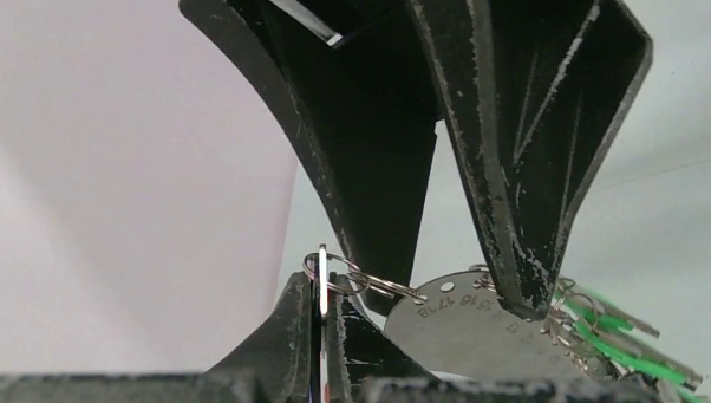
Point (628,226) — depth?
398 mm.
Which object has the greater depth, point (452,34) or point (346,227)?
Point (346,227).
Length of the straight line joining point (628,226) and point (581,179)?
305 mm.
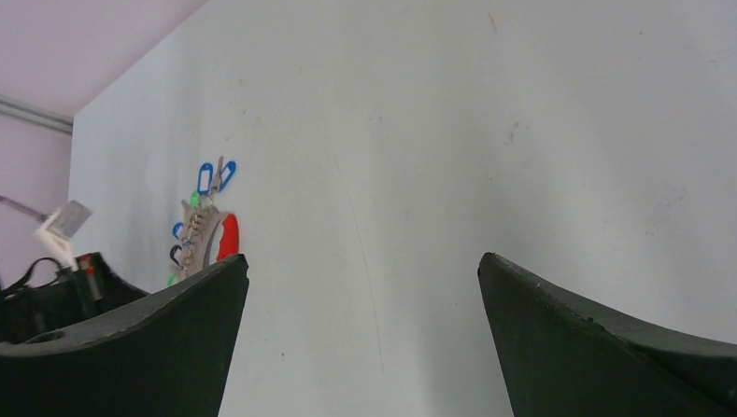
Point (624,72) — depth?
308 mm.
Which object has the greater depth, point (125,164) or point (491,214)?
Point (125,164).
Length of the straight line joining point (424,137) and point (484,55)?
92 mm.
